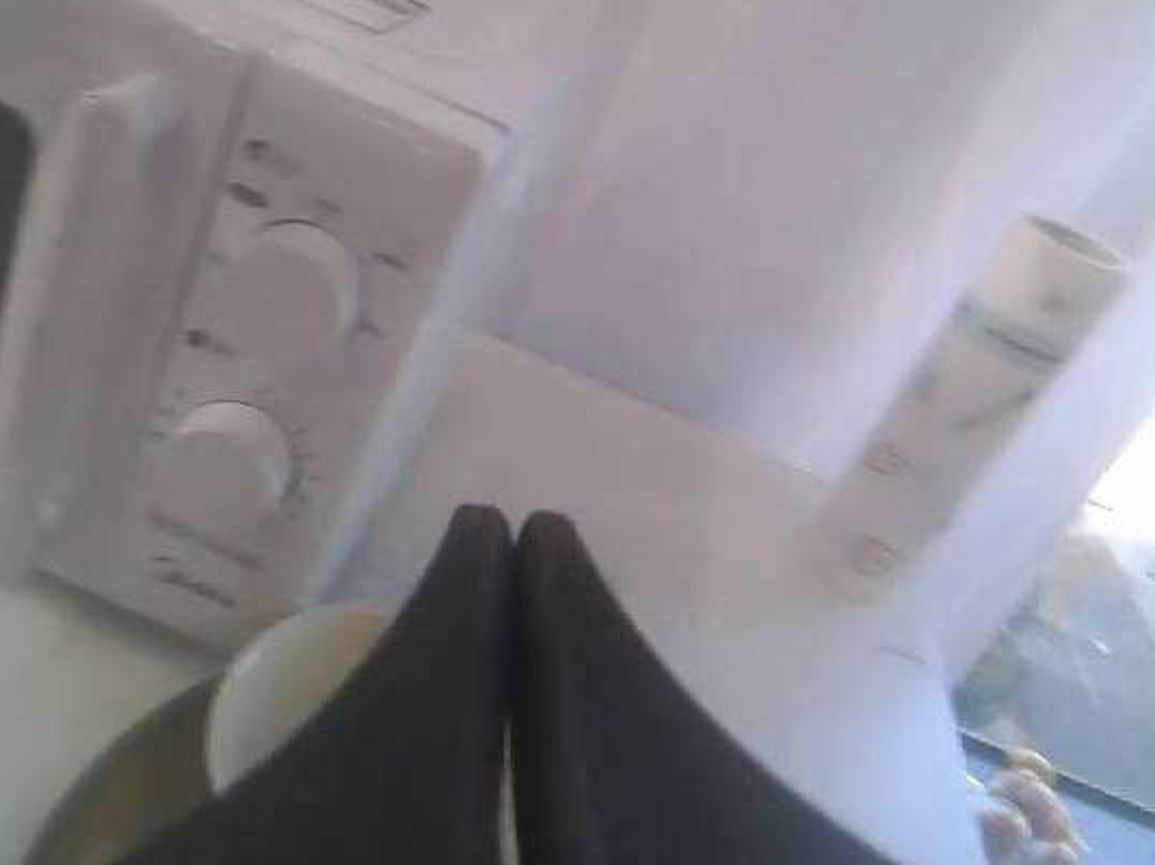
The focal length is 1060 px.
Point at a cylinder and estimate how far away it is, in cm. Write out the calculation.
Position in the image: (972, 386)
Endpoints: (836, 584), (1083, 236)
Apparent span = sqrt((1083 - 836)**2 + (584 - 236)**2) = 427 px
Actual span ~ 26.1 cm
Distance = focal length * actual span / apparent span = 1060 * 26.1 / 427 = 64.8 cm
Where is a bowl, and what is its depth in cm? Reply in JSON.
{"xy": [290, 688], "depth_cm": 42.6}
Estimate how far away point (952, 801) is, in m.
0.559
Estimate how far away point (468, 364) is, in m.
0.777
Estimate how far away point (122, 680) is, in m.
0.445
